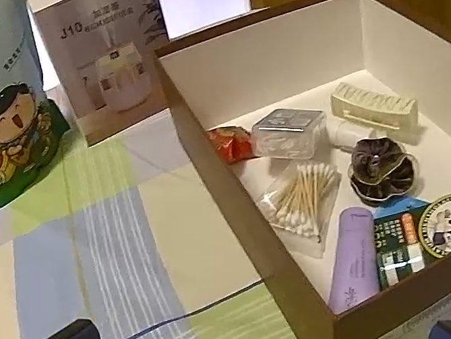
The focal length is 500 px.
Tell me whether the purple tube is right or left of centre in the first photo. right
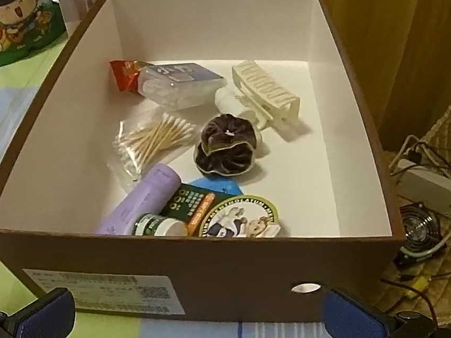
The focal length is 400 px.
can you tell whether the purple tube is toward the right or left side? left
